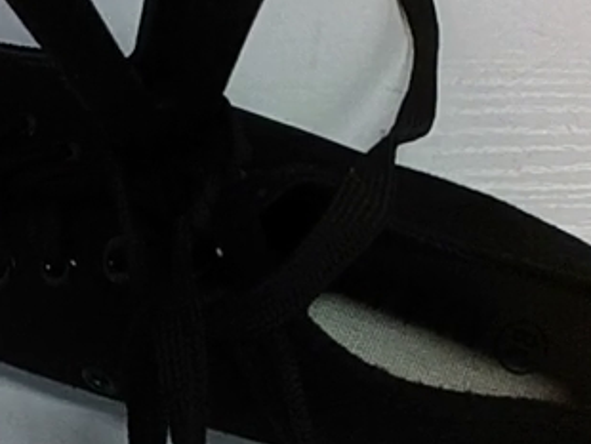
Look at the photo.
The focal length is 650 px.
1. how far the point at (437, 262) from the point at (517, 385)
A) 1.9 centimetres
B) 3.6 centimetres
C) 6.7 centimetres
B
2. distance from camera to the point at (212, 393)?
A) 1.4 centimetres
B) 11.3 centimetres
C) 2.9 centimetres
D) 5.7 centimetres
B
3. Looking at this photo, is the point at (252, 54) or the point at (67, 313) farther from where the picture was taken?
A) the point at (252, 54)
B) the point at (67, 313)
A
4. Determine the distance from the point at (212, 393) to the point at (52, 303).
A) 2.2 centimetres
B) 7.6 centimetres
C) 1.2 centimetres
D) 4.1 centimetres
D
